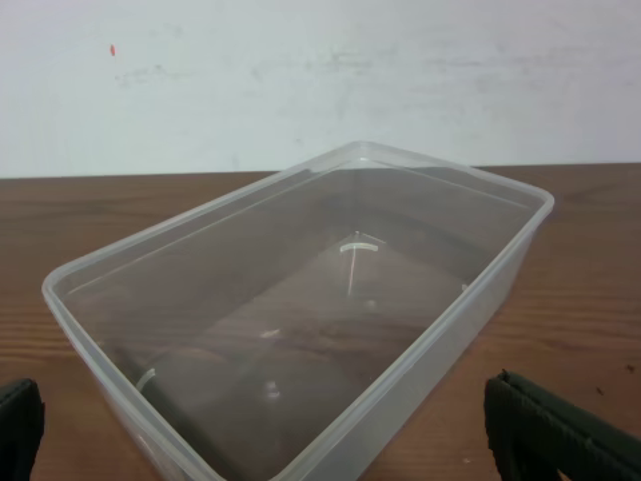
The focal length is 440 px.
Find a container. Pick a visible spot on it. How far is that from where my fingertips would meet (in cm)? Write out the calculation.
Where the fingertips would meet: at (273, 395), depth ≈ 9.5 cm
Container: at (273, 319), depth ≈ 35.7 cm
Forward = object depth - fingertip depth = 35.7 - 9.5 = 26.2 cm
Right of the fingertips ≈ -0.3 cm
Down from the fingertips ≈ 3.1 cm
Straight-line distance = √(forward² + right² + down²) = √(26.2² + (-0.3)² + 3.1²) = 26.4 cm
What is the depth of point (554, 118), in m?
0.57
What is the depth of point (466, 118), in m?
0.57
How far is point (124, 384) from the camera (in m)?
0.19
